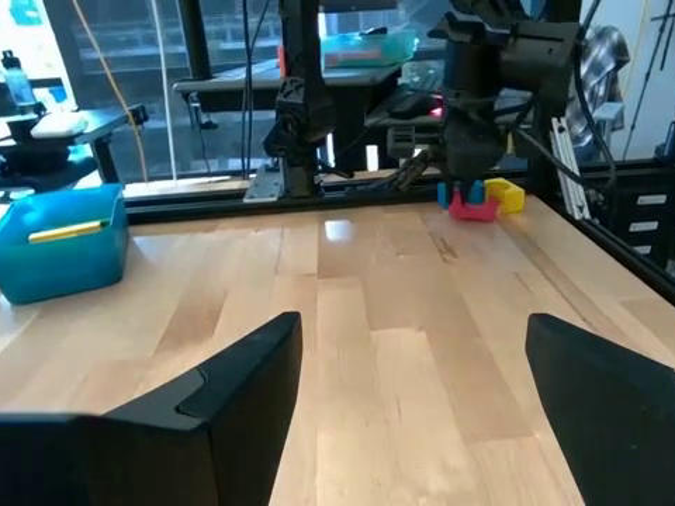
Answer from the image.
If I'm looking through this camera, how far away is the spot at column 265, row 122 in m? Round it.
1.04 m
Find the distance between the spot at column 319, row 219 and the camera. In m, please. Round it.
0.64 m
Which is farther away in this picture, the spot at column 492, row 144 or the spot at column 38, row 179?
The spot at column 38, row 179
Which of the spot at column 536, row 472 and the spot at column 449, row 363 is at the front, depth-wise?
The spot at column 536, row 472
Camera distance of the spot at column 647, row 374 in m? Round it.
0.07 m
